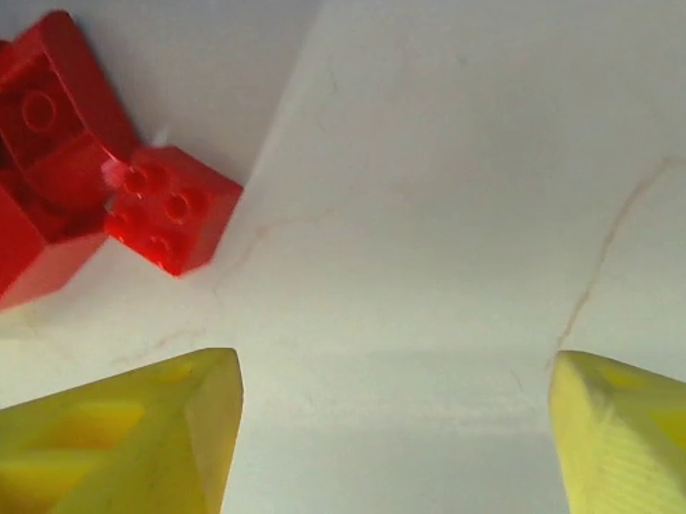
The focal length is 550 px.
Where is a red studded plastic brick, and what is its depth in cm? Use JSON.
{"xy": [175, 202], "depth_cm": 16.7}
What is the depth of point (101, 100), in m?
0.181
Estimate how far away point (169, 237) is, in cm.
16.9
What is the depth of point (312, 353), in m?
0.186
